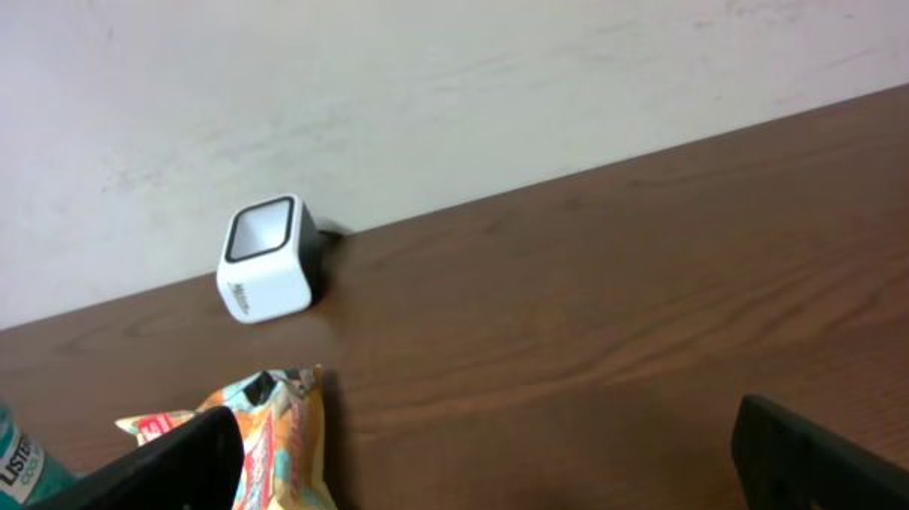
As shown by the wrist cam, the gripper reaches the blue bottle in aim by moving down.
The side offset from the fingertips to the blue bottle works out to 253 millimetres to the left.
